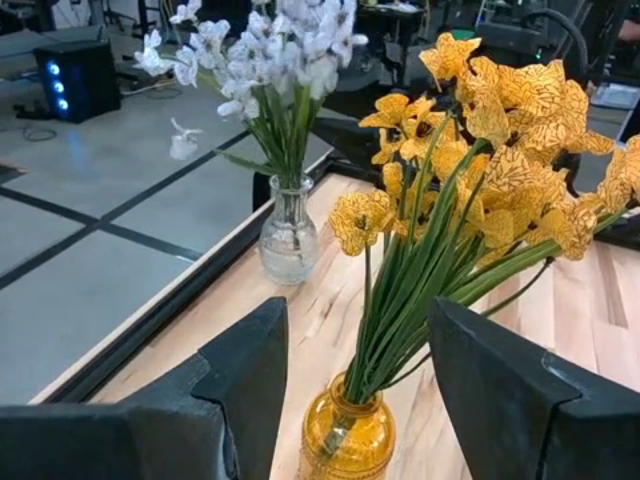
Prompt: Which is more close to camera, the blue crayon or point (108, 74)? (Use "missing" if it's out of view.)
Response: missing

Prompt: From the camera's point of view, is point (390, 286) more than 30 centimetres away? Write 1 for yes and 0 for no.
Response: 0

